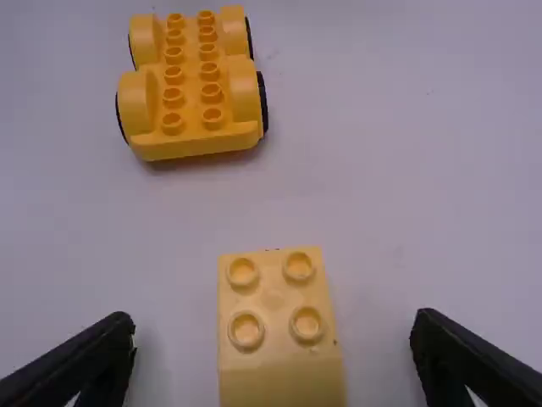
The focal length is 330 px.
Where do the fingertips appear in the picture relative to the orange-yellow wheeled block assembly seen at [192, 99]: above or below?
In the picture, the fingertips are below the orange-yellow wheeled block assembly seen at [192, 99].

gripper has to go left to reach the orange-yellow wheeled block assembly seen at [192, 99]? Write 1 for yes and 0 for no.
1

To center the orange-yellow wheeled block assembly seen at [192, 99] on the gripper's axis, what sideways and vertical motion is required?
It's 35 millimeters to the left and 52 millimeters up.

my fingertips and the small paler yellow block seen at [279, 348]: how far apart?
8 millimeters from the fingertips.

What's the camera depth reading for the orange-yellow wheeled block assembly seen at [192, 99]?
I'd estimate 142 millimeters.

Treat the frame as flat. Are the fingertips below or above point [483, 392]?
The fingertips appear above point [483, 392] in the frame.

